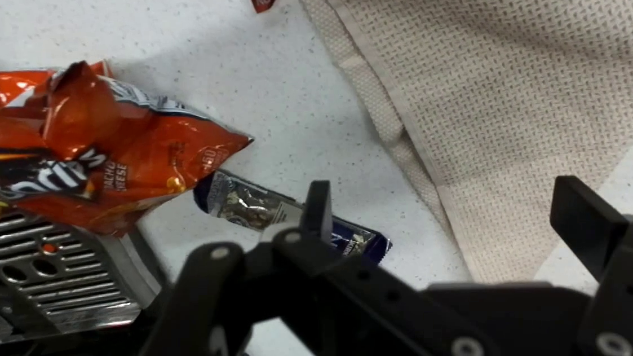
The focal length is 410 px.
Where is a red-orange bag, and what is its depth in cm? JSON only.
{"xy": [141, 144], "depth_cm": 25.8}
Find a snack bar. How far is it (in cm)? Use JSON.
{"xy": [250, 203], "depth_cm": 31.8}
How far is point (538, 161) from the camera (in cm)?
29.2
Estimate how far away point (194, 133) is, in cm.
27.2
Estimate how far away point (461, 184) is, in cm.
31.0
